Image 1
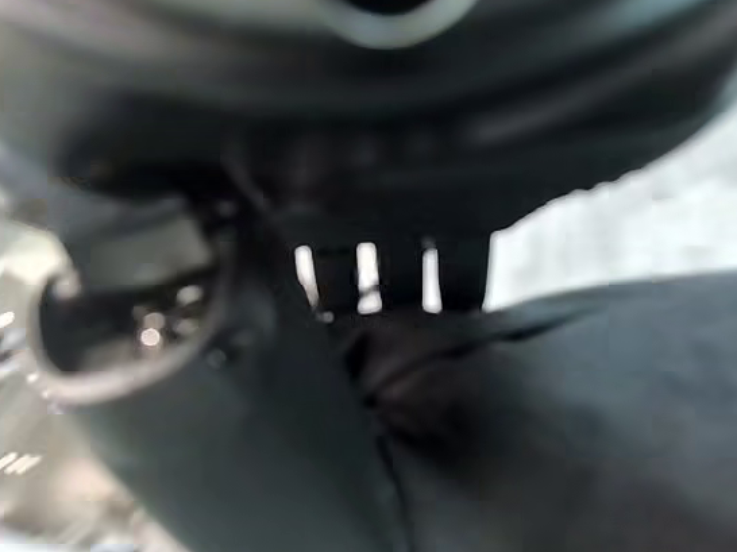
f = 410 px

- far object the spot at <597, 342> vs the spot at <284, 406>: the spot at <597, 342>
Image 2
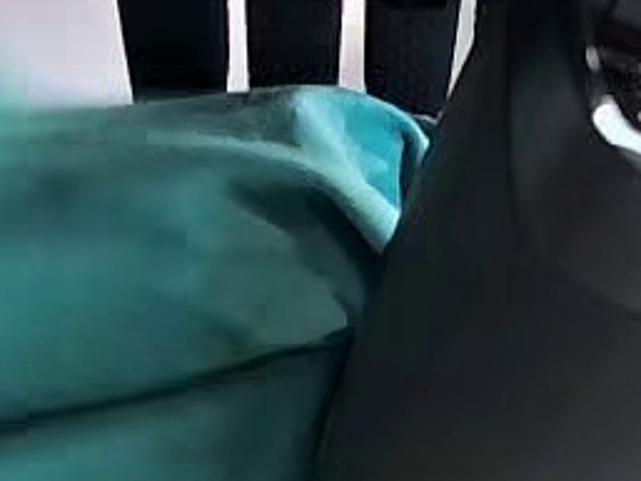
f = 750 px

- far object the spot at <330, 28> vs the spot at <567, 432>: the spot at <330, 28>
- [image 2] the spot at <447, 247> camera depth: 0.072 m
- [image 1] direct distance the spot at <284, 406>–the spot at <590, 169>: 0.059 m
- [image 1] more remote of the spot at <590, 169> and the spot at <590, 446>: the spot at <590, 446>
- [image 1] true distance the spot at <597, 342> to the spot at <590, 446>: 0.027 m
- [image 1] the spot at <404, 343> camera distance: 0.105 m
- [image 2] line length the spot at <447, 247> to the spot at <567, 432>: 0.021 m
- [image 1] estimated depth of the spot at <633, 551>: 0.071 m
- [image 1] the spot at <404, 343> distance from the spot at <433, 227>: 0.045 m
